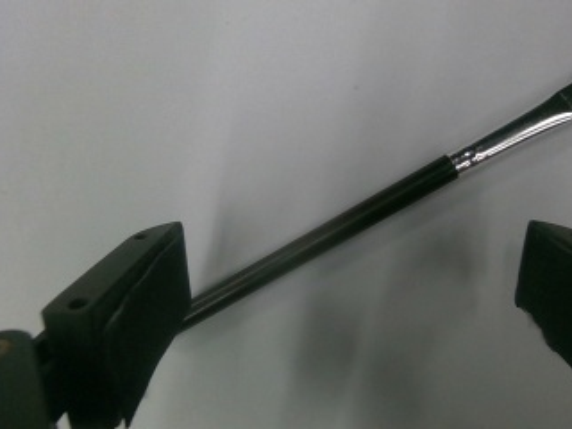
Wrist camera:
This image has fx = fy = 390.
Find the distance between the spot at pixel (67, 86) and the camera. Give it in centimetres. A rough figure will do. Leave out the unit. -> 12
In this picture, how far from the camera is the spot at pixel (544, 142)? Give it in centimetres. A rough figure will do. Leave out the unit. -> 10
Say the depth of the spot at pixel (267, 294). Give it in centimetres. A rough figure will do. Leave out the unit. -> 12
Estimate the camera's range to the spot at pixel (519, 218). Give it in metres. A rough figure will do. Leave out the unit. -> 0.10
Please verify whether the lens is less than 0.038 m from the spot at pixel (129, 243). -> no
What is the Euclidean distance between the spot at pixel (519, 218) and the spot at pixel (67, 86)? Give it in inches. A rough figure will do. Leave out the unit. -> 5
